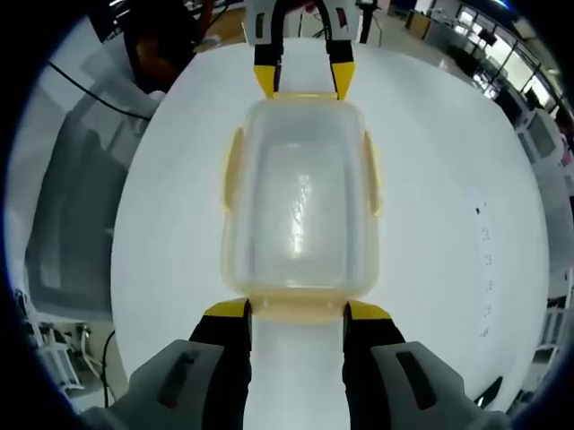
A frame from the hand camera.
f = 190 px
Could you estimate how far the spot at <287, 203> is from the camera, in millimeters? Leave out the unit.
186
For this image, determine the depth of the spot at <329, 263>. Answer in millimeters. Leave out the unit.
169
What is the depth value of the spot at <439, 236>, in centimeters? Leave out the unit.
19.0
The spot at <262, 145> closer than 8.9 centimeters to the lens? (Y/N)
N
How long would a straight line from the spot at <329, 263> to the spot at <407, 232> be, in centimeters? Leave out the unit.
10.4
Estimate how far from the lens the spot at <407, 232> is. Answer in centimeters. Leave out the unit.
19.3
